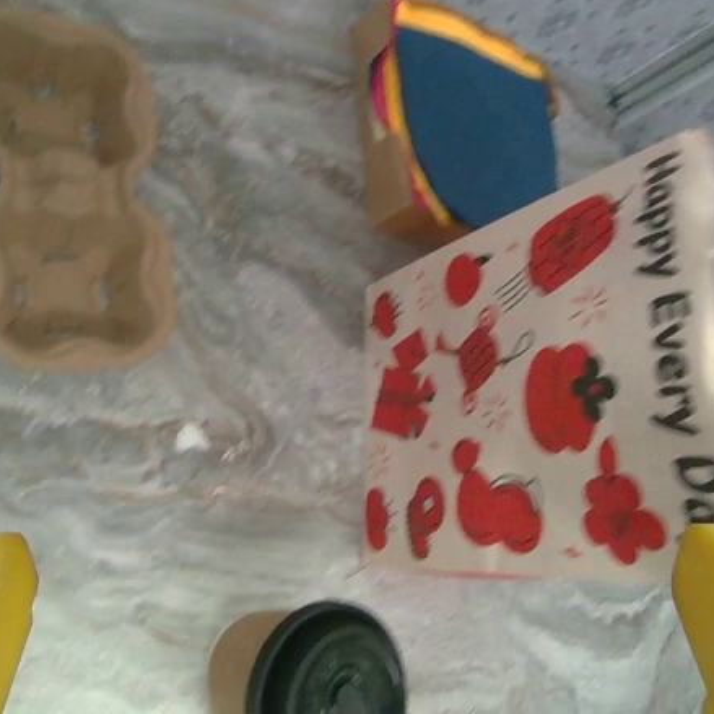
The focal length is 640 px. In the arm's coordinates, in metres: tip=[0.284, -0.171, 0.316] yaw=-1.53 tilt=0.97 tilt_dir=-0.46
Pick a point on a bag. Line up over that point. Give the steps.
Bag: pixel (596, 371)
Where the gripper would land: (19, 563)
Error right in the image ≈ 0.207 m
Error up in the image ≈ 0.087 m
Image right, in the arm's axes = (cos(yaw), sin(yaw)) = (cos(-1.53), sin(-1.53)) = (0.041, -0.999)
Image up, in the arm's axes = (-sin(yaw), cos(yaw)) = (0.999, 0.041)
Move = error right × image right + error up × image up = 0.207 × (0.041, -0.999) + 0.087 × (0.999, 0.041) = (0.095, -0.203) m
Target = tip + move = (0.284, -0.171) + (0.095, -0.203) = (0.379, -0.374) m
Length of the move = √(0.095² + (-0.203)²) = 0.224 m
Already lined up (within 0.02 m)? 0.224 ≥ 0.02, so no
